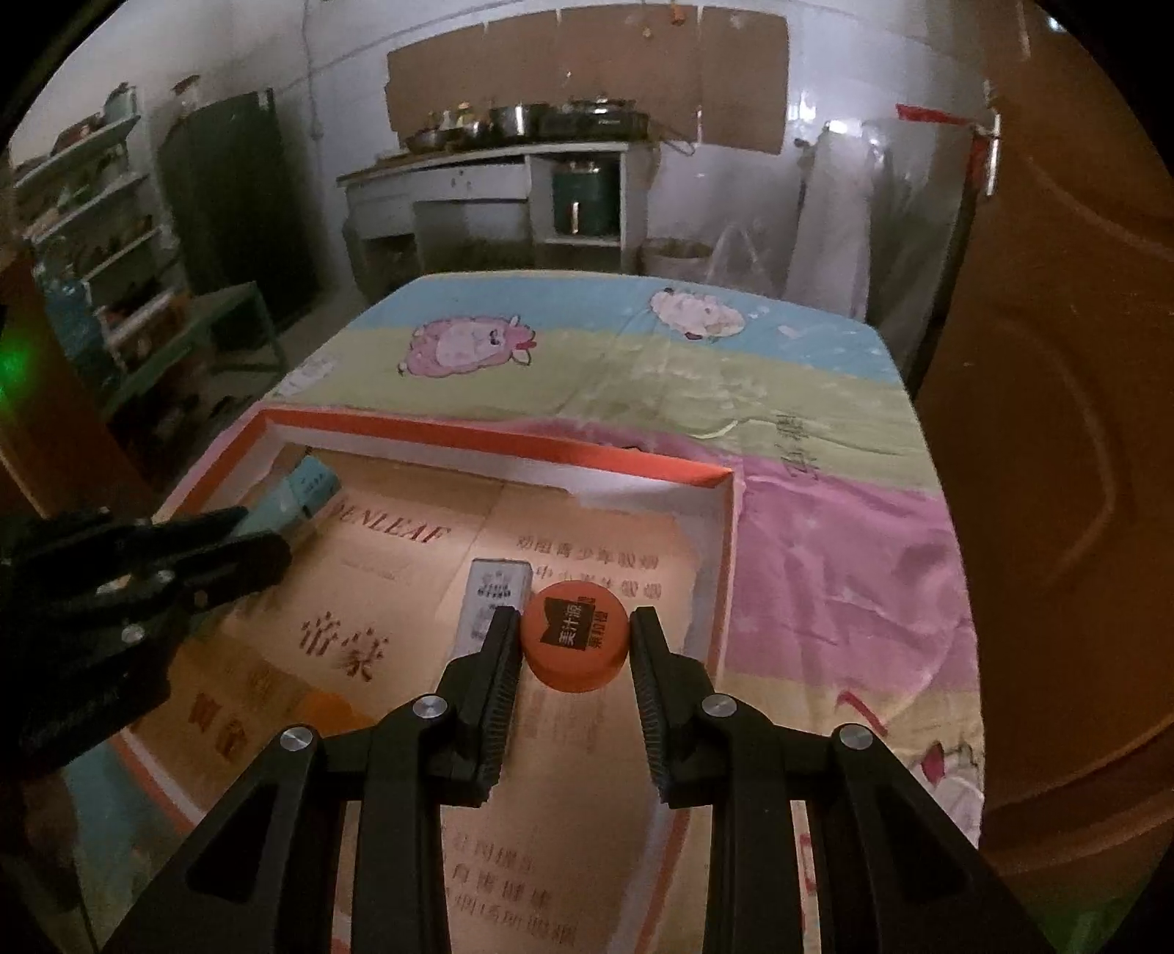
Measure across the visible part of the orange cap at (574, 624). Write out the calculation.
Physical size ≈ 3.1 cm
Edges: (574, 580), (574, 692)
Size in pixels = 692 − 580 = 112 px
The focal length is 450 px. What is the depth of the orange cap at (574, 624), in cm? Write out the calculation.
Distance = focal length × physical size / size in pixels = 450 × 3.1 / 112 = 12.5 cm
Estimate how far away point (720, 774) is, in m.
0.066
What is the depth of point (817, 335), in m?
0.350
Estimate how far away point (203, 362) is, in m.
1.623
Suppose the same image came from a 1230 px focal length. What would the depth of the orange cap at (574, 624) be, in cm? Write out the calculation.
Distance = focal length × physical size / size in pixels = 1230 × 3.1 / 112 = 34.0 cm
